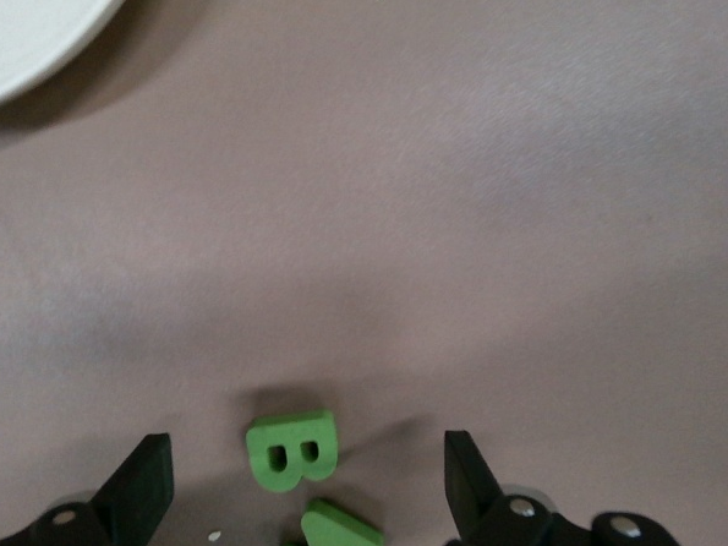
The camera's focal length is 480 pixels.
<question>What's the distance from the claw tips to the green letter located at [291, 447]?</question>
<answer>0.006 meters.</answer>
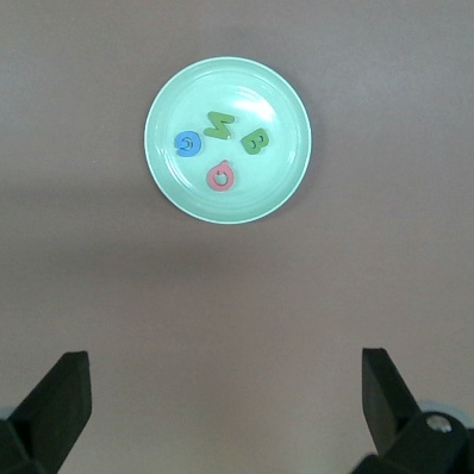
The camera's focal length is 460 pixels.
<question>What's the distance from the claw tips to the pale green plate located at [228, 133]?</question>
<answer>0.425 meters.</answer>
